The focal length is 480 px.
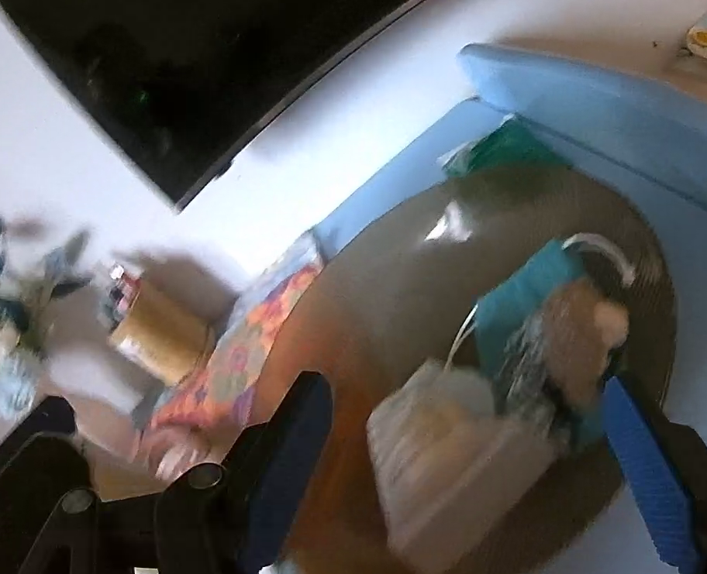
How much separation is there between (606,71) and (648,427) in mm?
293

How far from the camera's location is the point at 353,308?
1.183ft

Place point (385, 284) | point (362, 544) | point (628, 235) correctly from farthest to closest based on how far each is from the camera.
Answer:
point (385, 284) → point (362, 544) → point (628, 235)

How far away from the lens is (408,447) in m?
0.236

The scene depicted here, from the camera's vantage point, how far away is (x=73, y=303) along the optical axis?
58.2cm

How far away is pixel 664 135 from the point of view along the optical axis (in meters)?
0.244

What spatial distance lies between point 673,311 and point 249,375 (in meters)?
0.413

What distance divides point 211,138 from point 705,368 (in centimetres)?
43.8

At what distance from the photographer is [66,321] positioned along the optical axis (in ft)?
1.939

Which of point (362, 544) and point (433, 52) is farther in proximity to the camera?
point (433, 52)

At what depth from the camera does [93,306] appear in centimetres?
59.2

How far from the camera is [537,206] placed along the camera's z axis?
0.913ft

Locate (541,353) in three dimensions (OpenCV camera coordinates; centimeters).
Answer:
(9.2, 3.4, 22.4)

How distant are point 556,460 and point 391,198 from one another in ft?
1.210

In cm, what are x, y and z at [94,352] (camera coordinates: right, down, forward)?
(-38.6, 9.9, 62.5)

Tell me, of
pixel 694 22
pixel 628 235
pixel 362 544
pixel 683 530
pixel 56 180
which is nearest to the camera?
pixel 683 530

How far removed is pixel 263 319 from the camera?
1.738ft

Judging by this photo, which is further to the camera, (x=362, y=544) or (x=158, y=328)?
(x=158, y=328)

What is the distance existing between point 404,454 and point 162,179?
13.93 inches

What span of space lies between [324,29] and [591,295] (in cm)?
33.6

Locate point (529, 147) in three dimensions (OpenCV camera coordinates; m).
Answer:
(0.160, -0.130, 0.408)

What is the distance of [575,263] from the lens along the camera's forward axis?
24.6cm

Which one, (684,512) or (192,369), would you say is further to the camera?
(192,369)
